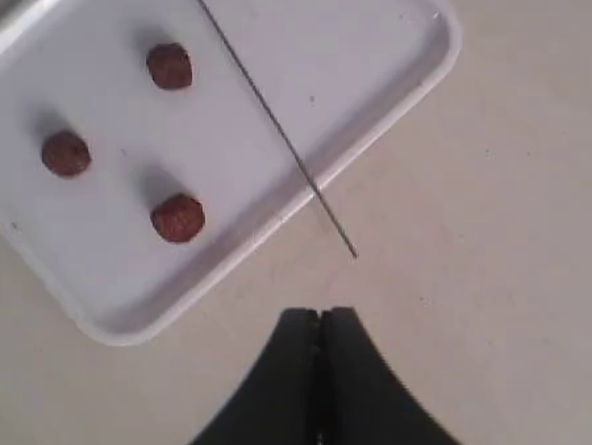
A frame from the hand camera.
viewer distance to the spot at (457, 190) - 0.34 m
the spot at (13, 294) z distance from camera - 0.36 m
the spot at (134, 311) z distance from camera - 0.35 m
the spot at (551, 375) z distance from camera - 0.33 m
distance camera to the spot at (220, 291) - 0.35 m
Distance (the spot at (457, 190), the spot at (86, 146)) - 0.20 m
